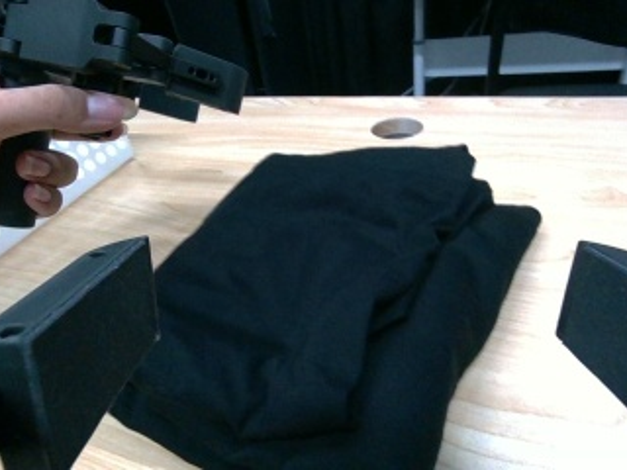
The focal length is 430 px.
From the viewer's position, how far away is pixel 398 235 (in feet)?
0.771

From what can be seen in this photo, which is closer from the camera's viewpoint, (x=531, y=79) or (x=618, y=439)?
(x=618, y=439)

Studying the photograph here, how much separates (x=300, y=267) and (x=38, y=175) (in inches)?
5.42

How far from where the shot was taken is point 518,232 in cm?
23.6

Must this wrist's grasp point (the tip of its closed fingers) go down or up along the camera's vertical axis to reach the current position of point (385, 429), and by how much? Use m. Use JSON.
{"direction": "down", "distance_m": 0.055}

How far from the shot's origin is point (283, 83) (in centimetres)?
174.5

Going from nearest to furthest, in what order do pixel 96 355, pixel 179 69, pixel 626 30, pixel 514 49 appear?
pixel 96 355
pixel 179 69
pixel 626 30
pixel 514 49

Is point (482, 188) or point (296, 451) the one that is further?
point (482, 188)

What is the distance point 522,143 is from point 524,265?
155 millimetres

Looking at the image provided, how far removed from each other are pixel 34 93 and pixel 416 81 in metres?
1.753

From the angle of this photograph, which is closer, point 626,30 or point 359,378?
point 359,378

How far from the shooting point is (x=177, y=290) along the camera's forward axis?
21.3cm

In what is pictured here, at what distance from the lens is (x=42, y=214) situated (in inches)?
8.87

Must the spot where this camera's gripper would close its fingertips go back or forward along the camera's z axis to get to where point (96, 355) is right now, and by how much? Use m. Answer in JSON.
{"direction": "back", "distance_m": 0.042}

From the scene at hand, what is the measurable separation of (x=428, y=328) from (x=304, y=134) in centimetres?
30.7

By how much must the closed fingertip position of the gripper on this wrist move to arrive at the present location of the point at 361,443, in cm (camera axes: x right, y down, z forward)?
(0.6, 5.9, 2.0)

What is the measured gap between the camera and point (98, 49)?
0.589 ft

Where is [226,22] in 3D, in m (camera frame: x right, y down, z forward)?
(-0.295, -0.722, 1.438)

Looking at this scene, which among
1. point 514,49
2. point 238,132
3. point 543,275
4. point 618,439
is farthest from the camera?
point 514,49

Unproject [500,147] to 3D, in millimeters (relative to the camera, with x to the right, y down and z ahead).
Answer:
(156, -73, 355)

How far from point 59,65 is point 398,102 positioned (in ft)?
1.167

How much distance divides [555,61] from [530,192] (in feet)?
5.524

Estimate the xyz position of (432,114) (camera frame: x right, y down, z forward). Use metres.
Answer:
(0.119, -0.121, 0.427)

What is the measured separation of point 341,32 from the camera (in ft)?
6.436

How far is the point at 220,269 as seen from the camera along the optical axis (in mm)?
226

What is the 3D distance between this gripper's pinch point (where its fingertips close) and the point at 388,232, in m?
0.130

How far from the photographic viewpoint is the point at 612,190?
286 mm
